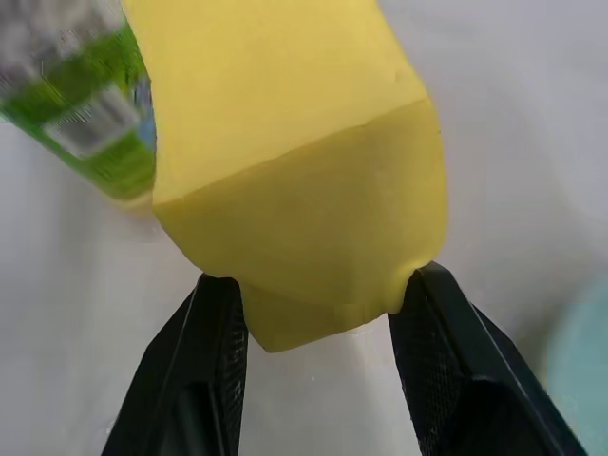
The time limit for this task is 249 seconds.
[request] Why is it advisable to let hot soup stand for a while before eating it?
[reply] Allowing it to cool reduces the risk of burning one's mouth.
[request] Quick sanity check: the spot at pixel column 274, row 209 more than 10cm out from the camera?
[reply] nope
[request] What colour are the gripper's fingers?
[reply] The gripper's fingers are black.
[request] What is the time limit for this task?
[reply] 249 seconds
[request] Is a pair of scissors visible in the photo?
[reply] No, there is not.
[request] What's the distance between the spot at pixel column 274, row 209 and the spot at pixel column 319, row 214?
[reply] 0.8cm
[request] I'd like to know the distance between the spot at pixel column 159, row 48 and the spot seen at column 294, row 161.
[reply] 4.0cm
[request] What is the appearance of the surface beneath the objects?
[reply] The surface is pale, whitish-grey and largely plain.
